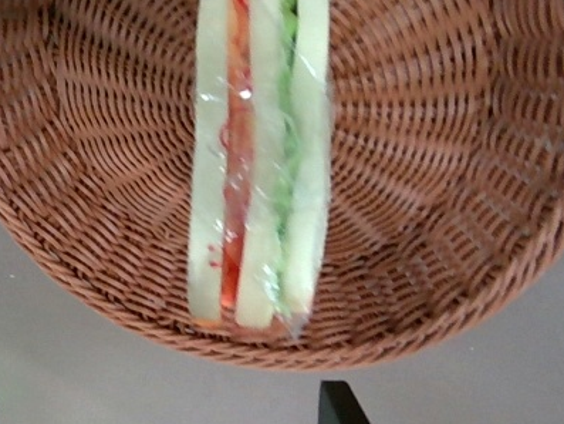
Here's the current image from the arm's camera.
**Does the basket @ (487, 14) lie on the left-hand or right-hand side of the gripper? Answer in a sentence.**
Horizontally, the basket @ (487, 14) is offset from the gripper to the right.

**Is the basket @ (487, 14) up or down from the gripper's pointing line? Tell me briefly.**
It's up in the gripper's frame.

